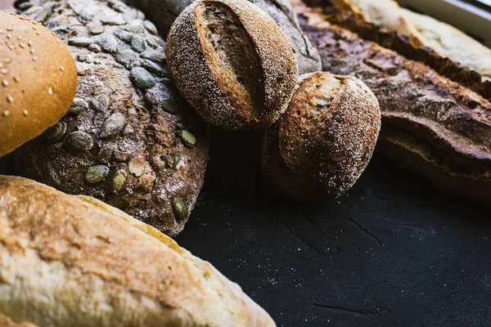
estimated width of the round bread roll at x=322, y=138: 64 mm
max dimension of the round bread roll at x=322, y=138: 90 mm
